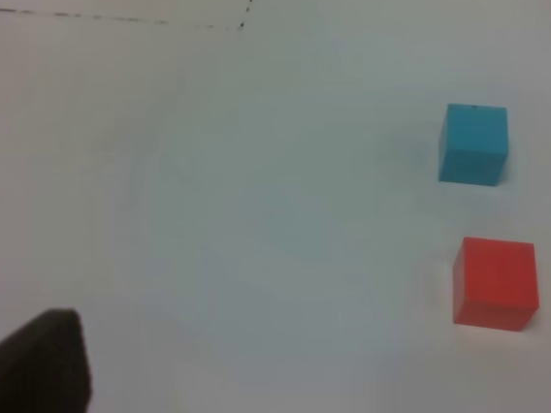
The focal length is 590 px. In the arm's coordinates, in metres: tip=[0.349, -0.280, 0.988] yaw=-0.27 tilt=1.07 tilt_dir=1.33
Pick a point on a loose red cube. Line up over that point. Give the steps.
Loose red cube: pixel (495, 282)
Spot straight below the gripper: below the picture
Offset right in the picture ≈ 0.103 m
Offset up in the picture ≈ 0.112 m
Picture right, in the arm's axes = (cos(yaw), sin(yaw)) = (cos(-0.27), sin(-0.27)) = (0.964, -0.267)
Picture up, in the arm's axes = (-sin(yaw), cos(yaw)) = (0.267, 0.964)
Move = offset right × picture right + offset up × picture up = 0.103 × (0.964, -0.267) + 0.112 × (0.267, 0.964) = (0.129, 0.080) m
Target = tip + move = (0.349, -0.280) + (0.129, 0.080) = (0.478, -0.200) m
Length of the move = √(0.129² + 0.080²) = 0.152 m
Lined up before moving (within 0.02 m)? 0.152 ≥ 0.02, so no
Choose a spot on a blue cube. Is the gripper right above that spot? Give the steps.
Blue cube: pixel (473, 143)
Spot straight below the gripper: below the picture
Offset right in the picture ≈ 0.110 m
Offset up in the picture ≈ 0.213 m
Picture right, in the arm's axes = (cos(yaw), sin(yaw)) = (cos(-0.27), sin(-0.27)) = (0.964, -0.267)
Picture up, in the arm's axes = (-sin(yaw), cos(yaw)) = (0.267, 0.964)
Move = offset right × picture right + offset up × picture up = 0.110 × (0.964, -0.267) + 0.213 × (0.267, 0.964) = (0.163, 0.176) m
Target = tip + move = (0.349, -0.280) + (0.163, 0.176) = (0.512, -0.104) m
Length of the move = √(0.163² + 0.176²) = 0.240 m
Lined up (within 0.02 m)? 0.240 ≥ 0.02, so no
